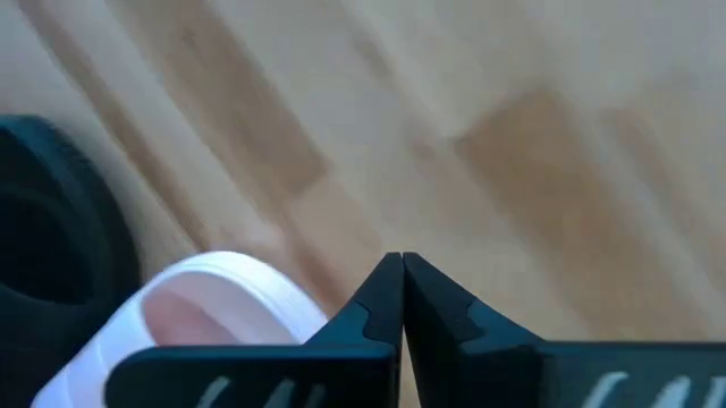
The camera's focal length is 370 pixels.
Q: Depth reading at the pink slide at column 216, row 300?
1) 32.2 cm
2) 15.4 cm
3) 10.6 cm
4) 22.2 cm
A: 2
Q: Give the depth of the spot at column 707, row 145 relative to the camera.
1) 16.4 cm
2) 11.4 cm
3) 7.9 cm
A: 2
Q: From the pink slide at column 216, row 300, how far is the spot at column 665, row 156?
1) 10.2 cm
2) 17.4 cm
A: 2
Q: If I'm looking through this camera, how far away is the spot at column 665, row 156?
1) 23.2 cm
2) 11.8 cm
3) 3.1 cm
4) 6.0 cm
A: 2
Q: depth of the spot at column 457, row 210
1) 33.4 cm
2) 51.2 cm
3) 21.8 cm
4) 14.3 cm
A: 4
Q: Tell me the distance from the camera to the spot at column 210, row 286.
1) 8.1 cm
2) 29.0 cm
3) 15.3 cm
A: 3
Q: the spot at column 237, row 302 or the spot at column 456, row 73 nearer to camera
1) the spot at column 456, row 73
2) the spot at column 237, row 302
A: 1
